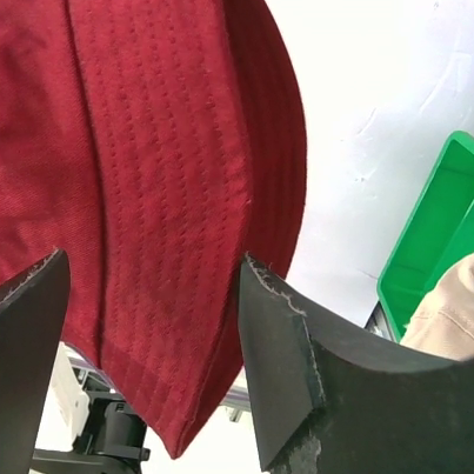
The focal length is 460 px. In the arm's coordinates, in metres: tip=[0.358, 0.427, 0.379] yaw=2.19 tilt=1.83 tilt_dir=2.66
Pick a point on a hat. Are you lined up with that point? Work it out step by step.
Hat: at (100, 135)
Going straight down, the gripper lands at: (184, 274)
Gap right in the image ≈ 0.033 m (as if seen from straight overhead; perspective puts the point's pixel left of the landing spot)
Gap up in the image ≈ -0.012 m (as if seen from straight overhead; perspective puts the point's pixel above the landing spot)
Image right, in the arm's axes = (cos(yaw), sin(yaw)) = (cos(2.19), sin(2.19)) = (-0.580, 0.814)
Image up, in the arm's axes = (-sin(yaw), cos(yaw)) = (-0.814, -0.580)
Move = gap right · image right + gap up · image up = 0.033 · (-0.580, 0.814) + (-0.012) · (-0.814, -0.580) = (-0.009, 0.034) m
Goal = tip + move = (0.358, 0.427) + (-0.009, 0.034) = (0.349, 0.461) m
Distance to move = √((-0.009)² + 0.034²) = 0.035 m
Lined up (within 0.02 m)? 0.035 ≥ 0.02, so no
